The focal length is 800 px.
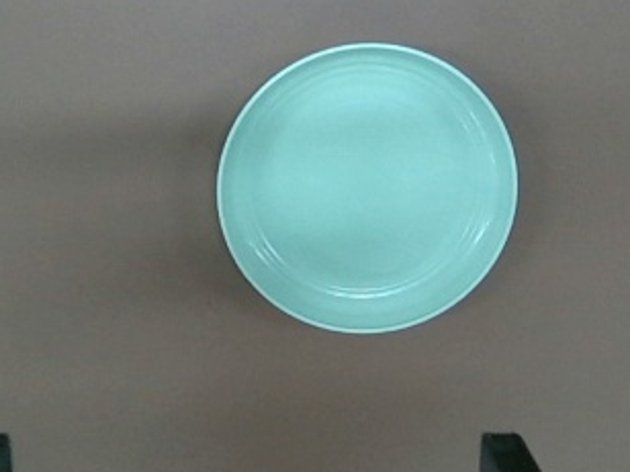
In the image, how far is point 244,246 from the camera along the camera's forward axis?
529mm

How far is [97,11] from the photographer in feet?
1.62

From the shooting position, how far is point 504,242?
0.53 meters

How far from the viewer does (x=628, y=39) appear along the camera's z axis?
1.707 ft

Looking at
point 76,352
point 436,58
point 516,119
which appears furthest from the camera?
point 76,352

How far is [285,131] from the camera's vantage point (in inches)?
20.51

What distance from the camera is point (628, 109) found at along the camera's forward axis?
0.54 metres

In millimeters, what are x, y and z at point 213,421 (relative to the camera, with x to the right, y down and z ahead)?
(-74, 134, 593)

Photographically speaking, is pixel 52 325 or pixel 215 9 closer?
pixel 215 9

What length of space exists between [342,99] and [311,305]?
0.14 m

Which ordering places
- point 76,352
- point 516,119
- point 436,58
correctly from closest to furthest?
point 436,58 → point 516,119 → point 76,352

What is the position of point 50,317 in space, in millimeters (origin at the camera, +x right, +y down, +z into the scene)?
(-186, 56, 561)

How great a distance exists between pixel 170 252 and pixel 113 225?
0.04 metres

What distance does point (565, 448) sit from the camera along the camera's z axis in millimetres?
616

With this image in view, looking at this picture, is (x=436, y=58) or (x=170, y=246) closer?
(x=436, y=58)

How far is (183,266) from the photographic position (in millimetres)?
554

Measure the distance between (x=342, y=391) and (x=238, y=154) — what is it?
0.643ft

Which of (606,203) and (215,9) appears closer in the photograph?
(215,9)

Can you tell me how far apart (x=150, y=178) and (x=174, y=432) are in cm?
19.2

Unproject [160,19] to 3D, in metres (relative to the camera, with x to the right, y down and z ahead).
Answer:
(-0.100, -0.140, 0.499)

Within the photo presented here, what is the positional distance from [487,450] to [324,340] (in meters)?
0.43

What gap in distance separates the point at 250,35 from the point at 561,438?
376 millimetres

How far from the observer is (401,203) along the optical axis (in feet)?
1.78
